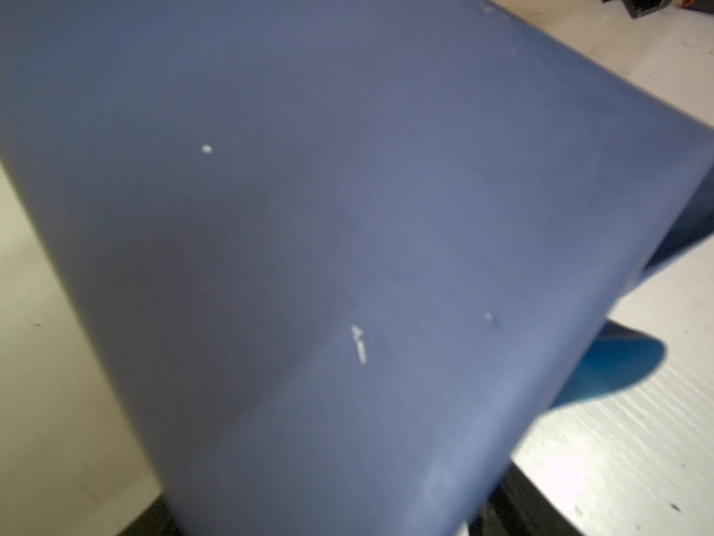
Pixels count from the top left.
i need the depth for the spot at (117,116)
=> 0.067 m
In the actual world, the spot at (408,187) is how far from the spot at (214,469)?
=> 0.056 m
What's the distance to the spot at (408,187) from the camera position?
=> 0.063 m
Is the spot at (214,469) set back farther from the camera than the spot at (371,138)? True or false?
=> false
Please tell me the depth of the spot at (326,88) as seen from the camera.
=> 0.074 m
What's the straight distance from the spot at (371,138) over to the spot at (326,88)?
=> 0.019 m
